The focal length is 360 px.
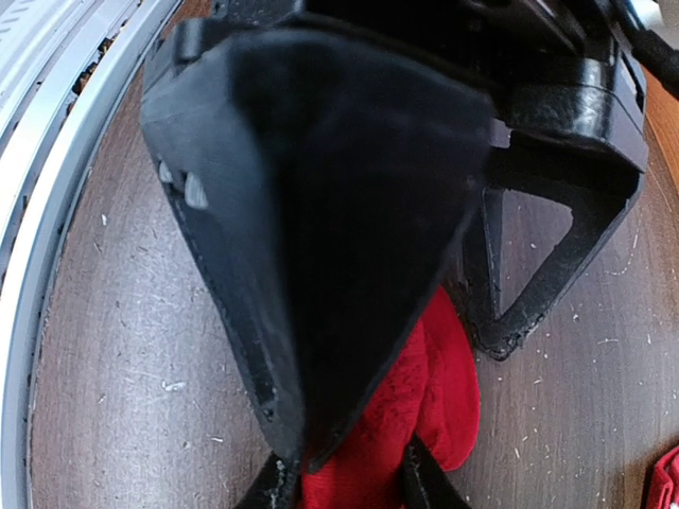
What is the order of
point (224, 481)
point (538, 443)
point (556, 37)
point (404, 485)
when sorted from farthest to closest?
point (538, 443) > point (224, 481) > point (404, 485) > point (556, 37)

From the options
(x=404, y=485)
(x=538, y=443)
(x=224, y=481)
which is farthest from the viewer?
(x=538, y=443)

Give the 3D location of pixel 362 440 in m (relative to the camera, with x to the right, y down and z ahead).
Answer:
(0.004, 0.039, 0.068)

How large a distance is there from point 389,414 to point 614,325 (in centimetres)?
14.8

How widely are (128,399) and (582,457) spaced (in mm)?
182

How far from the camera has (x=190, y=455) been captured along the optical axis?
93 millimetres

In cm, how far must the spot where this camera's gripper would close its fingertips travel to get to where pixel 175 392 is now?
5.6

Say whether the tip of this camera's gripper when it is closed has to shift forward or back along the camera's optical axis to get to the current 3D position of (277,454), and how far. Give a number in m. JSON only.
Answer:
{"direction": "back", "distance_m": 0.017}

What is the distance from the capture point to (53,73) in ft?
0.415

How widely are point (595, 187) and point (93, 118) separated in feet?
0.622

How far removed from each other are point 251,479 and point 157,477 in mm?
31

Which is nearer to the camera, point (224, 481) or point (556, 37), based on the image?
point (556, 37)

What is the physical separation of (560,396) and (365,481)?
10.7 centimetres

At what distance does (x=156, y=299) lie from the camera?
0.352 feet

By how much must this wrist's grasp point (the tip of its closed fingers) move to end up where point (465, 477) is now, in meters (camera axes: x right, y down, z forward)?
(0.042, 0.027, 0.015)

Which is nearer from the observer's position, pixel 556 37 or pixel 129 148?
pixel 556 37

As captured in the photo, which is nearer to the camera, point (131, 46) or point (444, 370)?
point (444, 370)

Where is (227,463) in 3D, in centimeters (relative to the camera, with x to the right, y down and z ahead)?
(-3.6, 6.6, 9.5)

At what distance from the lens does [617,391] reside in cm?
13.3

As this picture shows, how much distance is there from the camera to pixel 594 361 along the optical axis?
136mm

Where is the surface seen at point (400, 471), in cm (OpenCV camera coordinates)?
(1.3, 5.0, 7.2)

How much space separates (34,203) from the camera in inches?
4.17

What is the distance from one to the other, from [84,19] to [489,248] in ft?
0.806

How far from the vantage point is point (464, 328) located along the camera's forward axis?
0.418 ft

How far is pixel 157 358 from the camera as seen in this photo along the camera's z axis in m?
0.101

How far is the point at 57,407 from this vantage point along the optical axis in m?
0.086

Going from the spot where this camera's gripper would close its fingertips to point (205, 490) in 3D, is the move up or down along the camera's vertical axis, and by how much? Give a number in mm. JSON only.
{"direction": "down", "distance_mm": 20}
